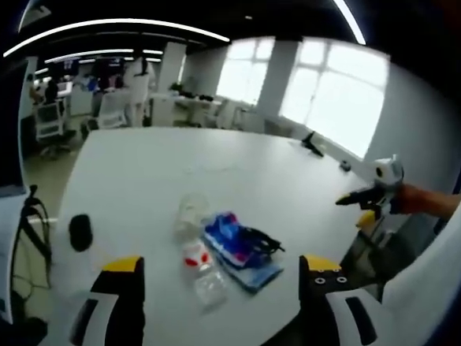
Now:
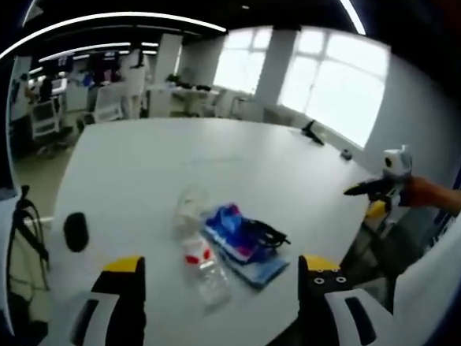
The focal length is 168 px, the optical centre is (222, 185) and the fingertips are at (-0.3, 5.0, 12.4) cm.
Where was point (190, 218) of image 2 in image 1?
[191, 224]
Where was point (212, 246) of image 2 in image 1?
[210, 251]
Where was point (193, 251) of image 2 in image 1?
[192, 254]
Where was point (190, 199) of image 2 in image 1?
[191, 205]
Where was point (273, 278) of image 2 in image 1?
[267, 283]
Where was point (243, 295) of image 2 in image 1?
[239, 298]
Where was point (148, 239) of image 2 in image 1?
[150, 242]
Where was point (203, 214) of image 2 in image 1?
[203, 221]
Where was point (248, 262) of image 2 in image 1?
[244, 268]
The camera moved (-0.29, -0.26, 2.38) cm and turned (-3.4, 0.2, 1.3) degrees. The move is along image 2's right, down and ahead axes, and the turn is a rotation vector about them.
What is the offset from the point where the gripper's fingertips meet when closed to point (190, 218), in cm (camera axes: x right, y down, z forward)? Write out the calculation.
Same point in image 1: (191, 224)
Lens distortion: small
With the camera's turn undone = (191, 224) rotated by (3.4, -0.2, -1.3) degrees = (192, 214)
Parallax in y = 214 − 218 = -4 px, too small to triangulate
Depth by eye ≈ 33.9 cm
Right of the camera ≈ -6.6 cm
Down from the camera ≈ 6.8 cm
Offset = (right, down, depth) − fingertips = (-6.6, 6.8, 33.9) − (-0.3, 5.0, 12.4) = (-6.3, 1.8, 21.5) cm
If I closed now, would that point be between the fingertips? no
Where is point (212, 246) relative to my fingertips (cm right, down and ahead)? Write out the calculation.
Same point in image 1: (210, 251)
Lens distortion: small
With the camera's turn undone = (210, 251) rotated by (3.4, -0.2, -1.3) degrees = (211, 240)
Parallax in y = 240 − 246 = -6 px, too small to triangulate
Depth by eye ≈ 34.6 cm
Right of the camera ≈ -2.1 cm
Down from the camera ≈ 13.0 cm
Offset = (right, down, depth) − fingertips = (-2.1, 13.0, 34.6) − (-0.3, 5.0, 12.4) = (-1.8, 8.0, 22.2) cm
If I closed now, would that point be between the fingertips? no
